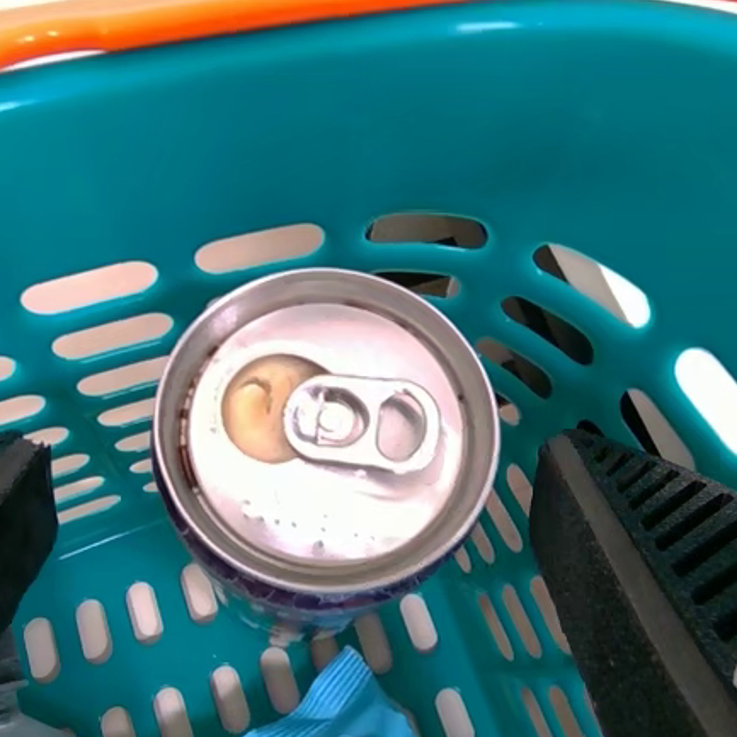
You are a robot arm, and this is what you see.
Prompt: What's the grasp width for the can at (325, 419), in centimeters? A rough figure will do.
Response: Approximately 6 centimeters.

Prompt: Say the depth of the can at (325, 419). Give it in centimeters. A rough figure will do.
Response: Approximately 11 centimeters.

